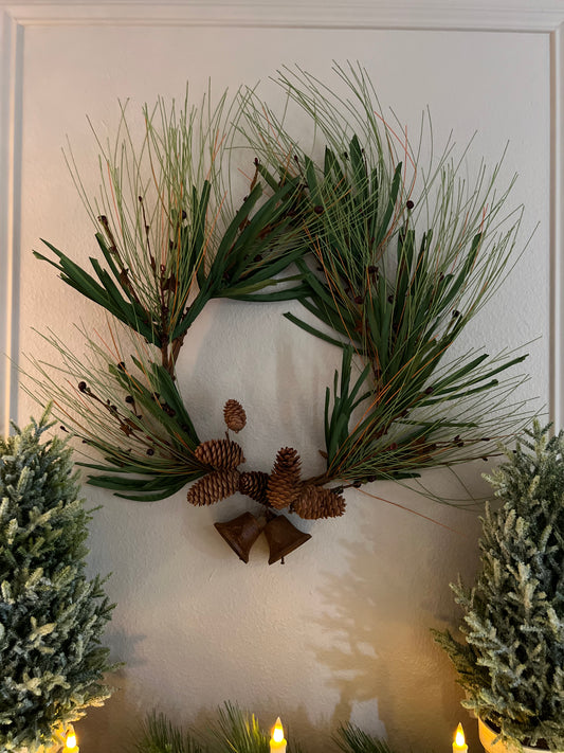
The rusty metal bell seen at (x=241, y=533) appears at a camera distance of 775 millimetres.
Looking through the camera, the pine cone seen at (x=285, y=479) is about 764 millimetres away.
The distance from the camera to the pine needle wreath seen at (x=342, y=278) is 810 millimetres.
